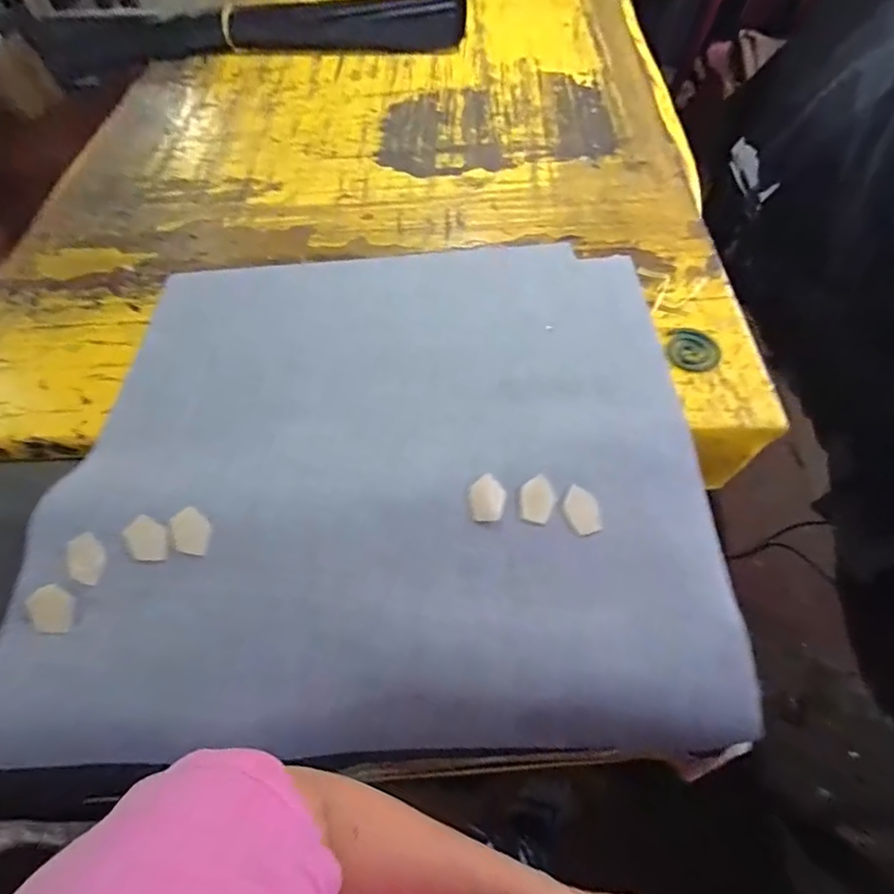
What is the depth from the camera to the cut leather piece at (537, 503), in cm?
57.4
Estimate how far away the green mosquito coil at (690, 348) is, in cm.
69.0
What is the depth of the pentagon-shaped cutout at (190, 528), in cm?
53.3
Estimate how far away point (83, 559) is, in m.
0.531
